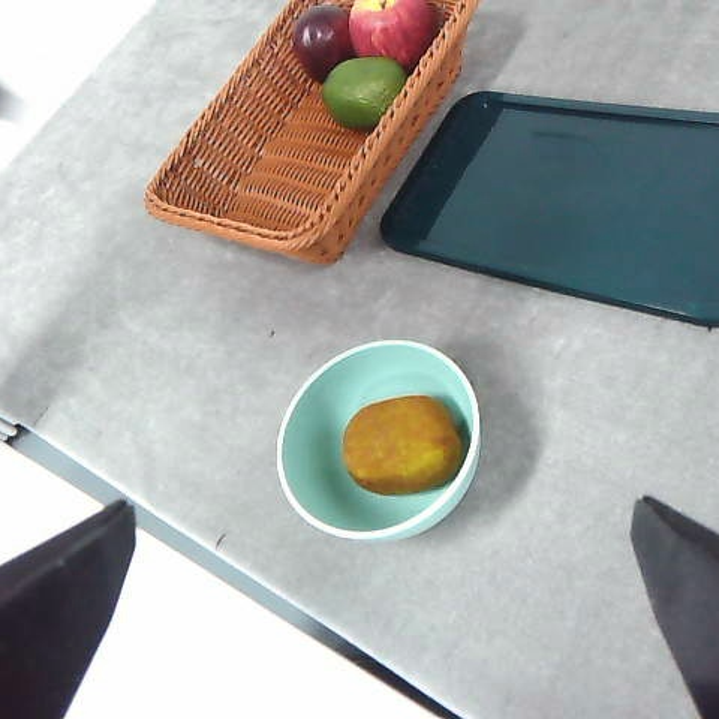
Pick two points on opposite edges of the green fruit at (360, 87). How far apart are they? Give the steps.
True span ≈ 6.1 cm
Edge pixels: (337, 122), (382, 57)
Span in the image = √((382 − 337)² + (122 − 57)²) = 79 px
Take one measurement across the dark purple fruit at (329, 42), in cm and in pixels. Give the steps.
True span ≈ 5.1 cm
Edge pixels: (294, 46), (350, 40)
Span in the image = √((350 − 294)² + (46 − 40)²) = 56 px
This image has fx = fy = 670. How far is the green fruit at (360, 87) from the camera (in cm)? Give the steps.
Depth = focal length × true span ÷ span in the image = 670 × 6.1 ÷ 79 = 51.7 cm
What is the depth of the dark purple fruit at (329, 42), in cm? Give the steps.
Depth = focal length × true span ÷ span in the image = 670 × 5.1 ÷ 56 = 61.0 cm
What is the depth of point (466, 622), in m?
0.36
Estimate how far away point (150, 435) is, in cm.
50.5
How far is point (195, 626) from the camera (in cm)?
41.9
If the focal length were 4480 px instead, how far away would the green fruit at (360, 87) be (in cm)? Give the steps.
Depth = focal length × true span ÷ span in the image = 4480 × 6.1 ÷ 79 = 345.9 cm
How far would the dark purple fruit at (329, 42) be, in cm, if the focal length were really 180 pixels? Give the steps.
Depth = focal length × true span ÷ span in the image = 180 × 5.1 ÷ 56 = 16.4 cm
